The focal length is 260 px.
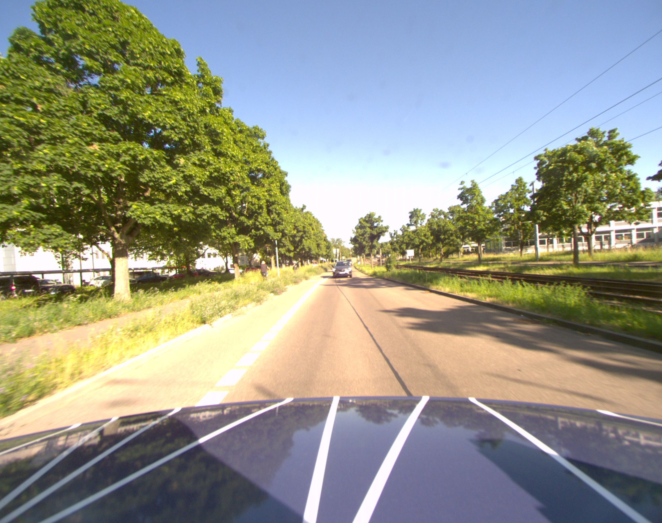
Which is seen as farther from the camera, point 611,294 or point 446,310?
point 611,294

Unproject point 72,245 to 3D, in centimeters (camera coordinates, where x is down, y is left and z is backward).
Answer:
(-49, 785, -824)

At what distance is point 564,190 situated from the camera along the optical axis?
17.0 m

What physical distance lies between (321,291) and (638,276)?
1539 centimetres

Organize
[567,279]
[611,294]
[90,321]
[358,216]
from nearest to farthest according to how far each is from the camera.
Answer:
1. [90,321]
2. [611,294]
3. [567,279]
4. [358,216]

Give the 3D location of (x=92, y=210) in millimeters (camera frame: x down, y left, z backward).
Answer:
(-2329, 10875, -12349)

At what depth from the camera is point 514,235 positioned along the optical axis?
42.0m

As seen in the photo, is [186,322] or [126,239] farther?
[126,239]

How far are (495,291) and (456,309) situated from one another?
1378 millimetres

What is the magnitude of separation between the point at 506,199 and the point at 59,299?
174 ft

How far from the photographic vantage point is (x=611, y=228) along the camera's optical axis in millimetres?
56808

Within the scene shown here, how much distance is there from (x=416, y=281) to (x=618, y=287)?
843cm

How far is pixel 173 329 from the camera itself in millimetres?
6497

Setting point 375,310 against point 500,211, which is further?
point 500,211

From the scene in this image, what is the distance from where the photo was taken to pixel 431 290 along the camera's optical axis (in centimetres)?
1210

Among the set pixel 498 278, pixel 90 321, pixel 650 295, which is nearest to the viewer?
pixel 90 321

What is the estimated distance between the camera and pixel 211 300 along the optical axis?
352 inches

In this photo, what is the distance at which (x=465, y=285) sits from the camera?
11266 mm

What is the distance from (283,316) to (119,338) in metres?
4.19

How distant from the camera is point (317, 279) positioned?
2499 cm

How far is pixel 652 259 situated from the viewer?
21949 mm

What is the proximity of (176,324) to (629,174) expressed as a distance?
43651 mm

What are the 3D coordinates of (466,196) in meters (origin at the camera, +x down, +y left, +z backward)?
(-7.33, -15.25, -29.40)
